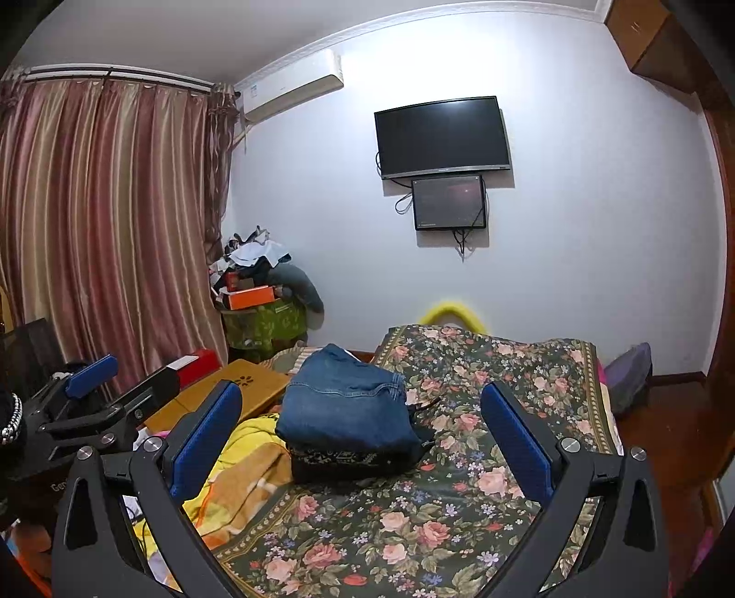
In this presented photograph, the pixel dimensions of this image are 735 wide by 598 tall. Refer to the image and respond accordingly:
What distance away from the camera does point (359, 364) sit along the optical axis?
0.62 metres

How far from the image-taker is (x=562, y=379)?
64.4cm

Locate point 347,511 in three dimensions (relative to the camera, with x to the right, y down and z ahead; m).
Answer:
(-0.019, 0.357, 0.398)

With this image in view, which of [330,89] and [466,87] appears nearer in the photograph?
[466,87]

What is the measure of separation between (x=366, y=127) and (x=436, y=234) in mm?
782

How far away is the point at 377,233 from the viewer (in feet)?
5.37

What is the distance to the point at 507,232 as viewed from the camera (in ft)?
4.34

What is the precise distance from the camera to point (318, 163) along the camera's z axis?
1668 mm

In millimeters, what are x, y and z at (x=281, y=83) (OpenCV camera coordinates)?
(-545, -1557, 1488)

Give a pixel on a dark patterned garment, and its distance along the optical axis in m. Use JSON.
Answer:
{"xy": [348, 462], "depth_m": 0.463}

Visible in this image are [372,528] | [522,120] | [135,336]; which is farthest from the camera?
[135,336]

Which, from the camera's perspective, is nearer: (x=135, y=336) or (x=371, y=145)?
(x=135, y=336)

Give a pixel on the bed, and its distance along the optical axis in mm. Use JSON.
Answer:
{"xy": [459, 497], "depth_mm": 370}

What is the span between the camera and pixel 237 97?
5.780 feet

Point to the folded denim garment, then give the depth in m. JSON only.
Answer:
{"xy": [345, 409], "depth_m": 0.476}

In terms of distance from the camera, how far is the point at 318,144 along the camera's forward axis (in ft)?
5.34

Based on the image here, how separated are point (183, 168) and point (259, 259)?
3.064 feet

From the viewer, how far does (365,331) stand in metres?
1.85

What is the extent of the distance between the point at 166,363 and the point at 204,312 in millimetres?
422

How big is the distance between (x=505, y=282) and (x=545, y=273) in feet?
0.80
